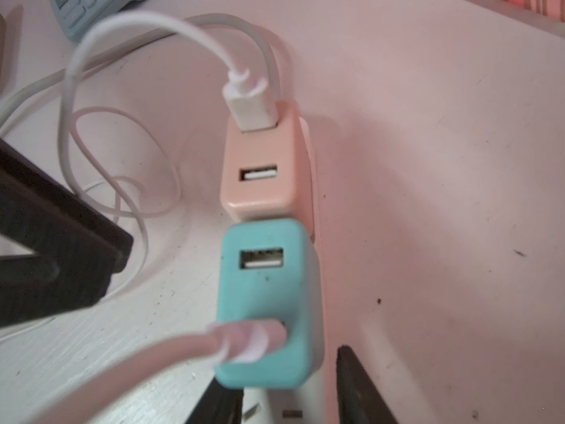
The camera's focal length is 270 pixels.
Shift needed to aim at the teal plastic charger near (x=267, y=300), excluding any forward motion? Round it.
1 cm left / 3 cm up.
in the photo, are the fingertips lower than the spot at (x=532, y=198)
Yes.
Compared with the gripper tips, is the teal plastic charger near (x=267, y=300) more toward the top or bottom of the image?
Top.
